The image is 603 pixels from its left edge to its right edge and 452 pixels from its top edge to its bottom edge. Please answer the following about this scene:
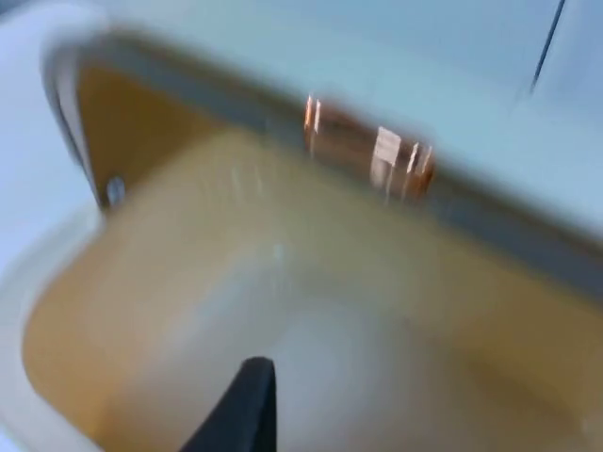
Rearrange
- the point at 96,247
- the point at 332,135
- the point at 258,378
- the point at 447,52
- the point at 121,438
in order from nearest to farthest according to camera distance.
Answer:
the point at 258,378 < the point at 332,135 < the point at 96,247 < the point at 121,438 < the point at 447,52

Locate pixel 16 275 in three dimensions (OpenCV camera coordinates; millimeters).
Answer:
(-151, 18, 309)

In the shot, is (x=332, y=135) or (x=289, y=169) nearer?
(x=332, y=135)

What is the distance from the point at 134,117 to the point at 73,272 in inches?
3.69

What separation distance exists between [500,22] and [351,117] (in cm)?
30.3

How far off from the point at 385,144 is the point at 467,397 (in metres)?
0.275

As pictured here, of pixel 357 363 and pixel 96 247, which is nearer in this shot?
pixel 96 247

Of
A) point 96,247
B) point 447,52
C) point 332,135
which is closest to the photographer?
point 332,135

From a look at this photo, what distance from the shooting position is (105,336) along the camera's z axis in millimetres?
373

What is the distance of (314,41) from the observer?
55.3 centimetres

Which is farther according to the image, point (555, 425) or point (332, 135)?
point (555, 425)

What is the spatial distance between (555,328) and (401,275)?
0.352ft

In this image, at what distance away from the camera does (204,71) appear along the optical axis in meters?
0.214

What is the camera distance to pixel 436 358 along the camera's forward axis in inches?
16.63

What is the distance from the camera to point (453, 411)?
1.307ft

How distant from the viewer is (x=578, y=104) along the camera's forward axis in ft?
1.436

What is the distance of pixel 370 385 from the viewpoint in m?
0.410

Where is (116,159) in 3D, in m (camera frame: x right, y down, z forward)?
(-0.099, -0.045, 0.311)

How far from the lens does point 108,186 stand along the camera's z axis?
12.53 inches

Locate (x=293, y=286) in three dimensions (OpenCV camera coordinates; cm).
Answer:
(-0.6, 3.6, 46.2)

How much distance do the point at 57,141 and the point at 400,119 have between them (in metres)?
0.307

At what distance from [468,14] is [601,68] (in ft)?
0.341

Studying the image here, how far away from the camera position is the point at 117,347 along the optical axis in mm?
388
